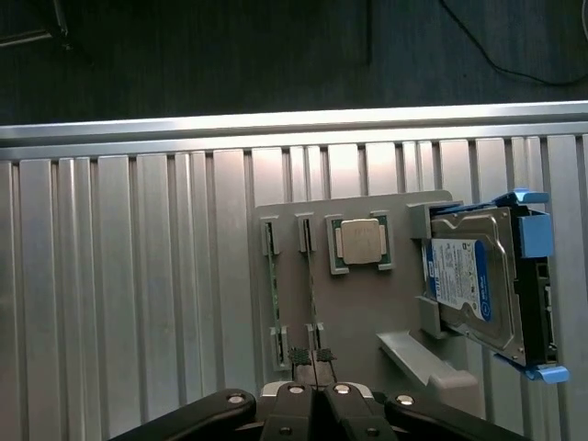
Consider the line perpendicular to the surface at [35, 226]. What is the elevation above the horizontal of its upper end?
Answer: 90°.
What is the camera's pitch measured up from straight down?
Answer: 4°.
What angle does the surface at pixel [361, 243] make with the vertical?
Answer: 89°.
